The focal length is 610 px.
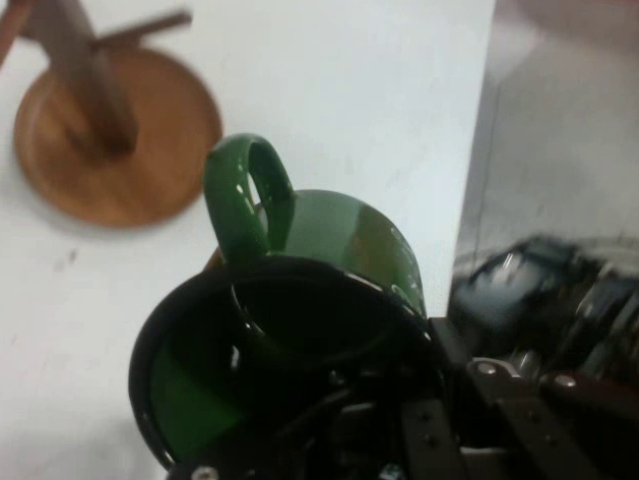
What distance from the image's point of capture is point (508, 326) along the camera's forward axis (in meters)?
0.863

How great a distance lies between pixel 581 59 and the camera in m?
1.279

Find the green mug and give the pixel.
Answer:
(300, 321)

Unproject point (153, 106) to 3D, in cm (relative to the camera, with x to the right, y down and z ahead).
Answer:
(-13.0, -10.5, 48.7)

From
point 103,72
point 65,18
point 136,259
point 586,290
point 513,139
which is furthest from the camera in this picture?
point 513,139

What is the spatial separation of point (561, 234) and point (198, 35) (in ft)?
2.787

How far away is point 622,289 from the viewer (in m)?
0.786

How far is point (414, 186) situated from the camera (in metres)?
0.497

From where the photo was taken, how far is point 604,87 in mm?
1270

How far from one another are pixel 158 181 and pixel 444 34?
0.274 m

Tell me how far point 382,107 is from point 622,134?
0.924 metres

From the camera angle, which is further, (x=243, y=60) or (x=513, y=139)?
(x=513, y=139)

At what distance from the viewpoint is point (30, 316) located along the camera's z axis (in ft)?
1.449

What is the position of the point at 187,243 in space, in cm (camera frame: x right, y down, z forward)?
(-10.0, 0.3, 46.5)

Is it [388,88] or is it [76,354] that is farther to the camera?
[388,88]

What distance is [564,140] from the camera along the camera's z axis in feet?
3.972

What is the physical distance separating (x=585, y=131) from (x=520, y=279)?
1.632 ft

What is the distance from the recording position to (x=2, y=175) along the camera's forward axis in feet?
1.517
